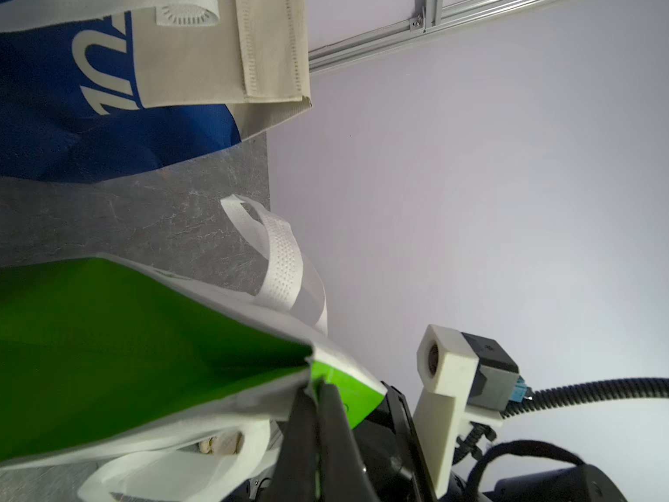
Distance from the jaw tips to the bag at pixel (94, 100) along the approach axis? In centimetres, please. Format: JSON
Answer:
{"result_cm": 10.4}
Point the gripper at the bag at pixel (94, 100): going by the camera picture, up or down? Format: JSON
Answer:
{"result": "up"}
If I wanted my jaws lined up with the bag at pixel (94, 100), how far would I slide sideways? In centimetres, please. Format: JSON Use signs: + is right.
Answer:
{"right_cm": -11.2}
